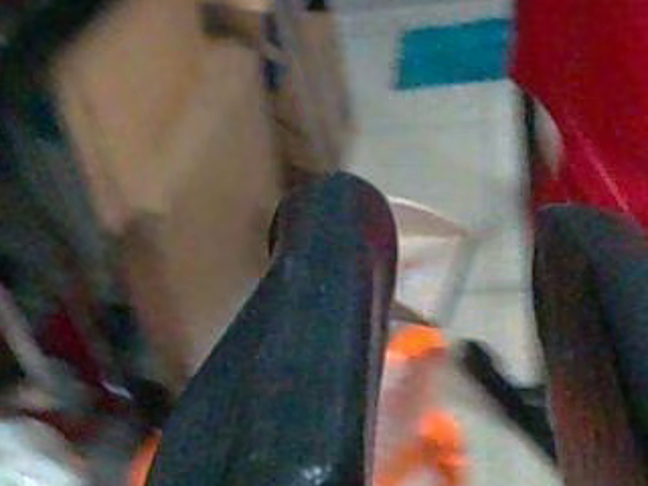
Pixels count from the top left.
### How far away does the surface at (x=570, y=148) sit from the point where this was shot?
23.7 cm

### Who's closer to the camera, the surface at (x=3, y=3) or the surface at (x=138, y=185)?
The surface at (x=3, y=3)

### Depth to the surface at (x=209, y=160), please.
103.5 cm

### When you look at this picture and think about how far things are from the camera, which would you say is nearer, the surface at (x=118, y=395) or the surface at (x=608, y=322)?
The surface at (x=608, y=322)

### In this picture, how far from the camera is the surface at (x=582, y=302)?
7.7 cm

### What distance is there between the surface at (x=3, y=3) and the surface at (x=209, y=160)?
37.3 cm

### How far is it from the surface at (x=570, y=148) over to the surface at (x=608, y=322)?
17.7 cm

